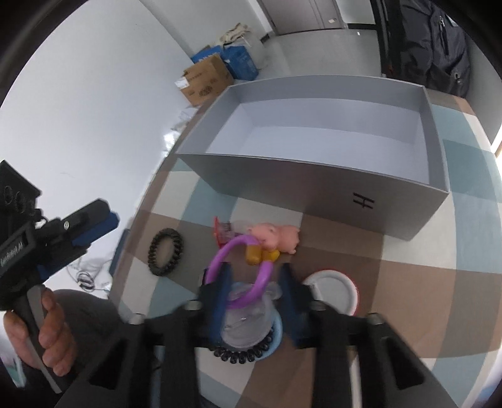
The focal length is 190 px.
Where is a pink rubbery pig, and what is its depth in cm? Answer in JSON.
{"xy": [283, 238], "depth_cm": 13.0}
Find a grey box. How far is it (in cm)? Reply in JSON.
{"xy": [351, 150], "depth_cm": 14.6}
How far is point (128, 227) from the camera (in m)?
0.879
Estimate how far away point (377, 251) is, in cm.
11.1
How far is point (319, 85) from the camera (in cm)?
12.7
